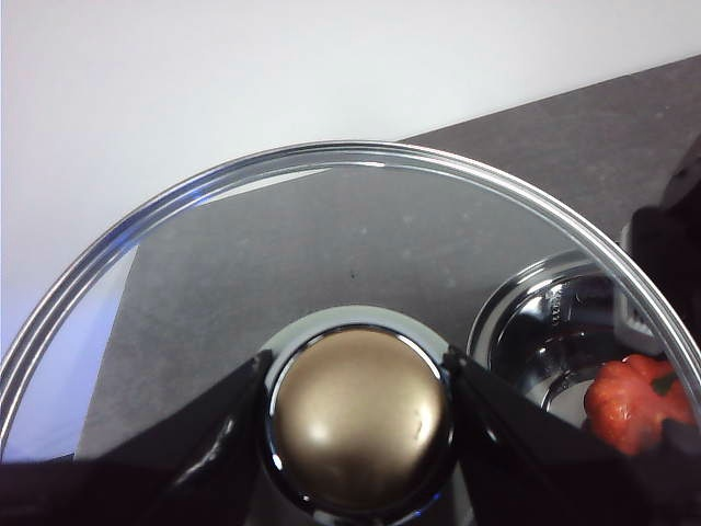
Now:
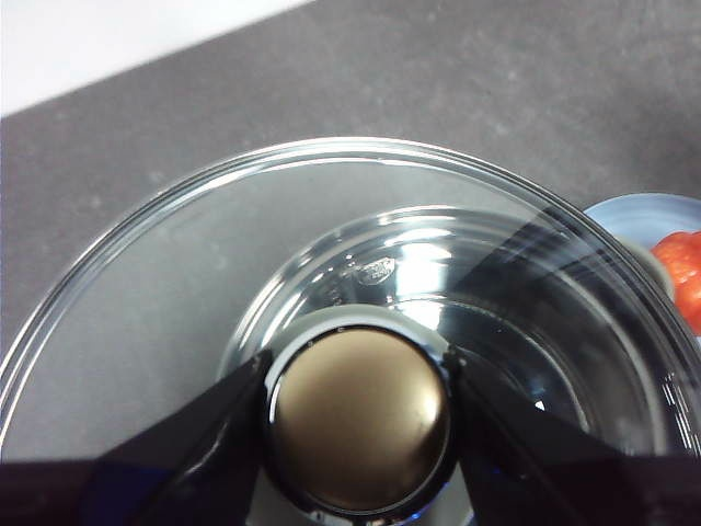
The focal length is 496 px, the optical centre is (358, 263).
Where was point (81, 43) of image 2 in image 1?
[371, 119]
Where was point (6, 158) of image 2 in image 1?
[304, 192]
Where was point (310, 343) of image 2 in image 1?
moved
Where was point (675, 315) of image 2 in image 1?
out of view
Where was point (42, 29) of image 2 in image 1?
[349, 107]
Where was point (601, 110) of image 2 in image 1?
out of view
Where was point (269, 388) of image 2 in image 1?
moved
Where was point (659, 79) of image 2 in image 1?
out of view
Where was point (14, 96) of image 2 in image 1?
hidden
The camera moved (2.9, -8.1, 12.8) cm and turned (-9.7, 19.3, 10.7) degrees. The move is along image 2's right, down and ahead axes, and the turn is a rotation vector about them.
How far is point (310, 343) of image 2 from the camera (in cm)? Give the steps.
Match in image 1: it moved, so can't triangulate
Depth ≈ 10.9 cm
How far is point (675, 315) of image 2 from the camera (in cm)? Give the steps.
Match in image 1: out of view, so can't triangulate
Depth ≈ 15.8 cm
